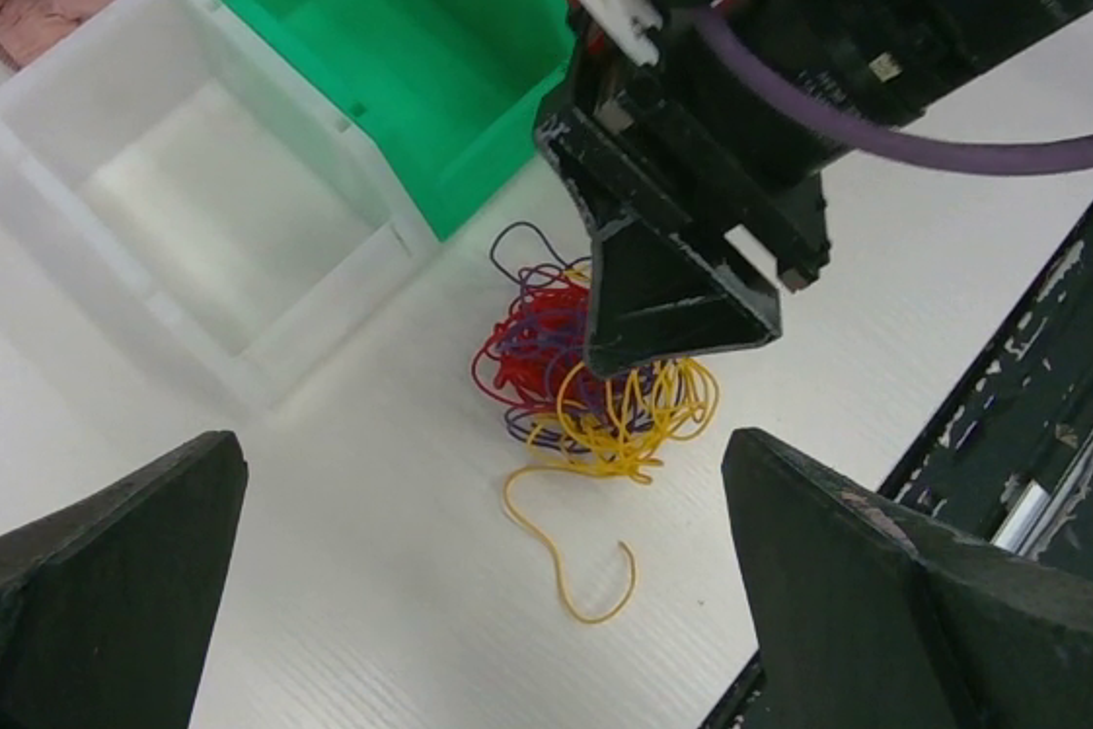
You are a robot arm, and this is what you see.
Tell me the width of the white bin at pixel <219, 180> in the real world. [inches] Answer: Somewhere near 4.6 inches.
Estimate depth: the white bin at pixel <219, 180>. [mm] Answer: Its depth is about 449 millimetres.
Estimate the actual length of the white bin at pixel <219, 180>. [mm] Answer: It's about 185 millimetres long.
